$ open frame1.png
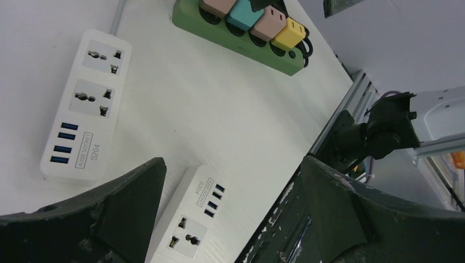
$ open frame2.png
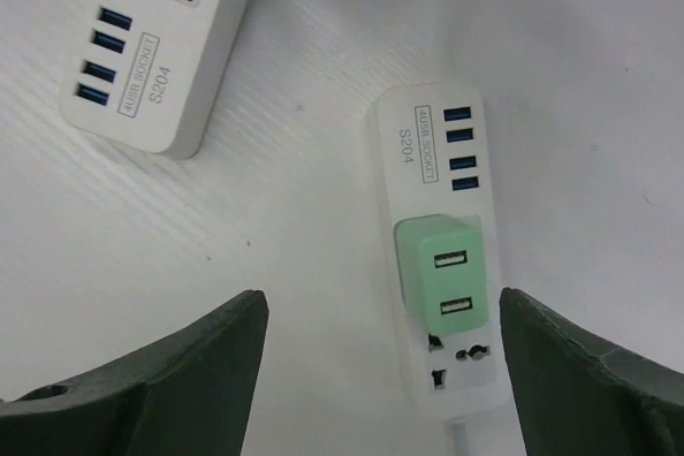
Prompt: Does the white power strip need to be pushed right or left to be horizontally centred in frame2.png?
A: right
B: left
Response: A: right

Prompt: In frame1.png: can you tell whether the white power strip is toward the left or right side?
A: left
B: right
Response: A: left

